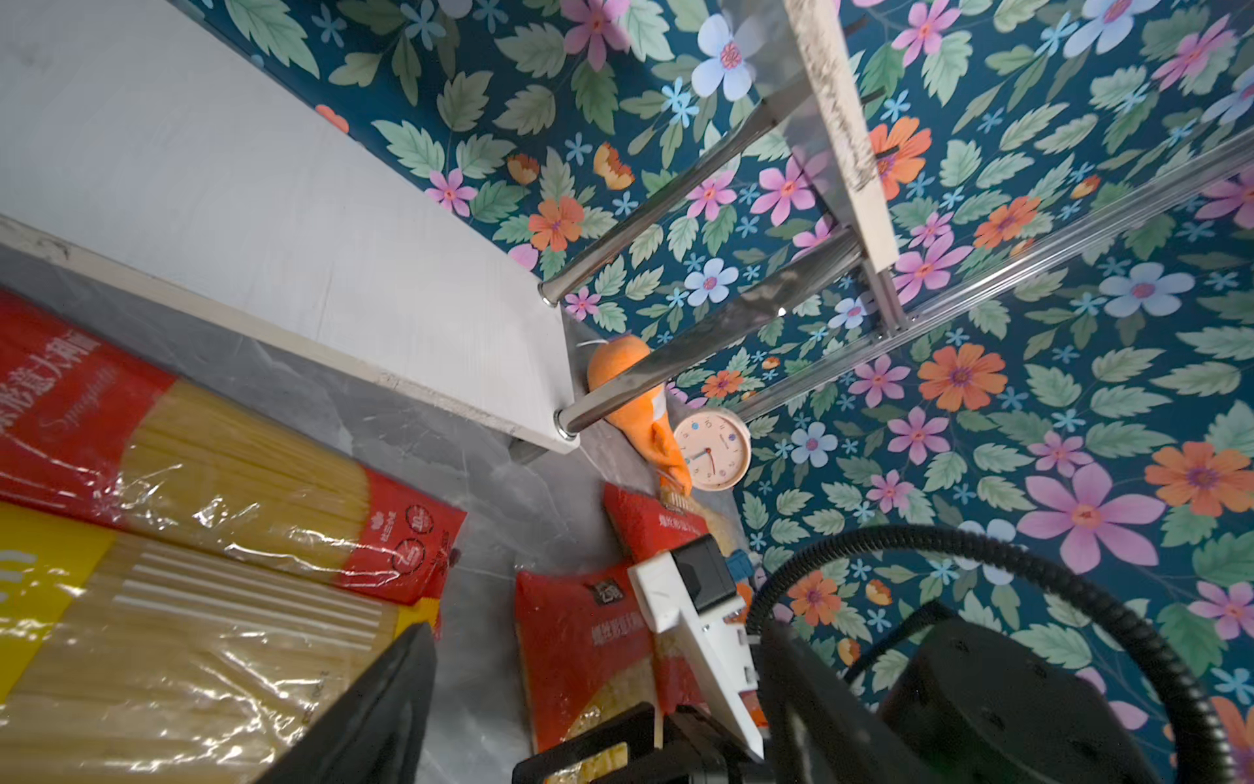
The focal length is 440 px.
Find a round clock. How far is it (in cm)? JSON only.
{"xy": [712, 436], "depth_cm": 68.6}
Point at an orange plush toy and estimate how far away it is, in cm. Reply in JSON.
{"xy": [642, 420], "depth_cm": 57.7}
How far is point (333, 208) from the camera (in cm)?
30.7
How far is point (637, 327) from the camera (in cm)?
76.7
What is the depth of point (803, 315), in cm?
80.0
